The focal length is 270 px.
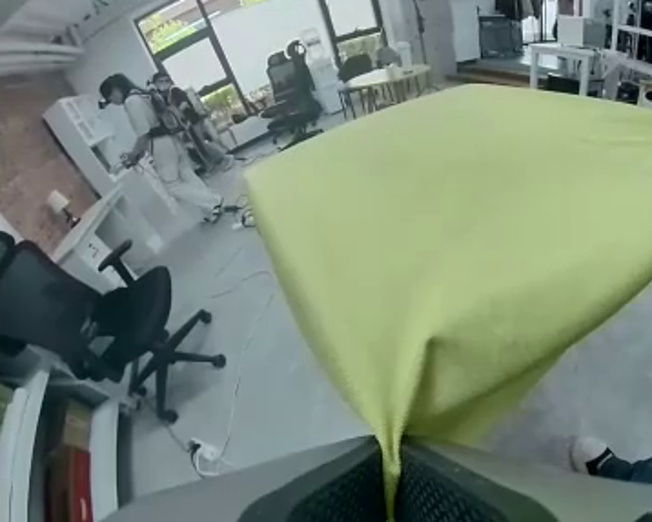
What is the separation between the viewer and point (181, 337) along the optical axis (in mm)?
2055

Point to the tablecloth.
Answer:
(478, 244)

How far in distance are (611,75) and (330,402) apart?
479.1cm

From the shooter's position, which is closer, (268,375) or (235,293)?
(268,375)

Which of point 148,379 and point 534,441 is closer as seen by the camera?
point 534,441

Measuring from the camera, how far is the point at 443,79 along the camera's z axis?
579.7 centimetres

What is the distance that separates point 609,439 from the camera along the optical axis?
2.339 ft

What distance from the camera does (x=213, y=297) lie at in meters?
2.55

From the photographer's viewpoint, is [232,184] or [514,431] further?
[232,184]

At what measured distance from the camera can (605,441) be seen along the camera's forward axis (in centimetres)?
71.8

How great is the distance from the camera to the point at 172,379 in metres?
2.04

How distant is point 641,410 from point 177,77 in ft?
26.34

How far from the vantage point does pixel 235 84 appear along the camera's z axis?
18.795 ft

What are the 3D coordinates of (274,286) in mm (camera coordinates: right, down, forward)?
(-430, 204, 2341)

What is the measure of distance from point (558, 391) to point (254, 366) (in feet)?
6.06

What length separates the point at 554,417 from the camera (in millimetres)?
922

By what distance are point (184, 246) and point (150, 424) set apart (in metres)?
2.28

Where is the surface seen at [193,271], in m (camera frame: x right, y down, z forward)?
(-1.433, 0.094, 3.029)
